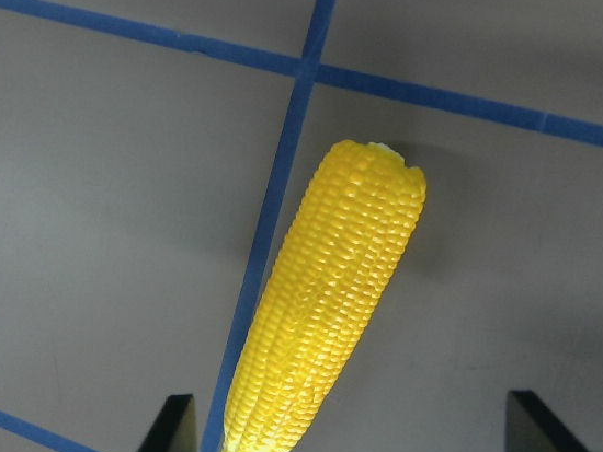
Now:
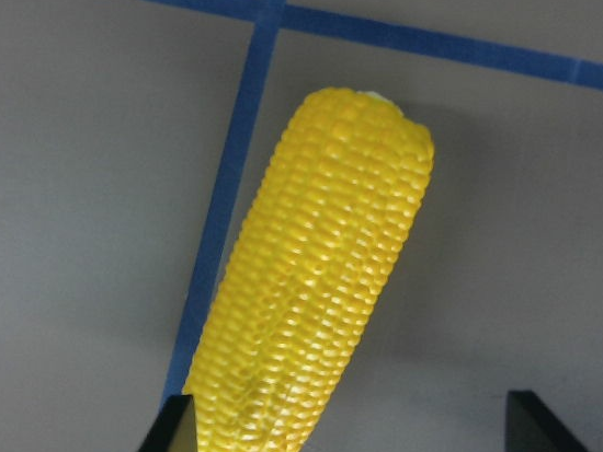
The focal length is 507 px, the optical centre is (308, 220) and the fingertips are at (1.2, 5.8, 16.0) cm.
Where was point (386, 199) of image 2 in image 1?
[387, 226]
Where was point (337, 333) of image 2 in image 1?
[350, 318]
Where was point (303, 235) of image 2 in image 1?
[327, 250]
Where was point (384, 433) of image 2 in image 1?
[387, 390]
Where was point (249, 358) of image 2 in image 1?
[289, 333]
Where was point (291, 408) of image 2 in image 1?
[317, 369]
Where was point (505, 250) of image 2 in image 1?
[484, 257]
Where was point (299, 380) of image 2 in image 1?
[323, 350]
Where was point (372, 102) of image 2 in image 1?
[379, 156]
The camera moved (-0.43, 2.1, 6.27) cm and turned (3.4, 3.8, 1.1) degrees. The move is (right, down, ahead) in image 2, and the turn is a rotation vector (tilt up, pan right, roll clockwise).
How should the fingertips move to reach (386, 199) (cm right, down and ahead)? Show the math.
Same point in image 1: (387, 226)
Lens distortion: small
Corrected for the turn = (387, 226) rotated by (-3.4, -3.8, -1.1) degrees = (353, 255)
Parallax in y = 255 - 199 = 56 px
Pixels from centre = 255 - 220 = 35 px
Depth = (focal length · move down - pixels from centre · move ahead) / parallax = (507 · 2.1 - 35 · 6.27) / 56 = (1064.7 - 219.45) / 56 = 845.25 / 56 = 15.1 cm
Right of the camera = (x - centre x) · depth / focal length = (386 - 308) · 15.1 / 507 = 2.3 cm
Down from the camera = (y - centre y) · depth / focal length = (199 - 220) · 15.1 / 507 = -0.6 cm
From the fingertips = (right, down, depth) - fingertips = (2.3, -0.6, 15.1) - (1.2, 5.8, 16.0) = (1.1, -6.4, -0.9) cm
Is that point where the fingertips would close? no
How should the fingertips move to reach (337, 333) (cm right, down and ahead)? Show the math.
Same point in image 1: (350, 318)
Lens distortion: small
Corrected for the turn = (350, 318) rotated by (-3.4, -3.8, -1.1) degrees = (319, 349)
Parallax in x = 319 - 337 = -18 px
Pixels from centre = 319 - 308 = 11 px
Depth = (focal length · move right - pixels from centre · move ahead) / parallax = (507 · (-0.43) - 11 · 6.27) / (-18) = (-218.01 - 68.97) / (-18) = -286.98 / (-18) = 15.9 cm
Right of the camera = (x - centre x) · depth / focal length = (337 - 308) · 15.9 / 507 = 0.9 cm
Down from the camera = (y - centre y) · depth / focal length = (333 - 220) · 15.9 / 507 = 3.5 cm
From the fingertips = (right, down, depth) - fingertips = (0.9, 3.5, 15.9) - (1.2, 5.8, 16.0) = (-0.3, -2.3, -0.1) cm
Is that point where the fingertips would close? no
